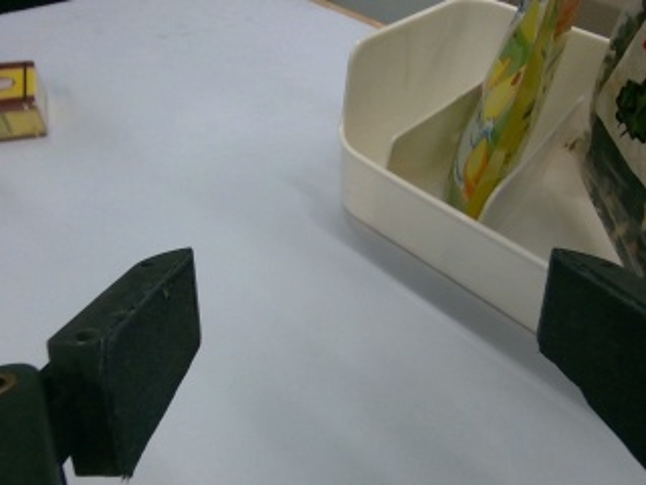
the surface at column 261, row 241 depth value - 24 centimeters
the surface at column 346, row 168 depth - 23 centimeters
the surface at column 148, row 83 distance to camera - 34 centimeters
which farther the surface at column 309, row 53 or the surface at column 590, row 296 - the surface at column 309, row 53
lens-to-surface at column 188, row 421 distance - 17 centimeters
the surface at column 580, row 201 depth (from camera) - 28 centimeters
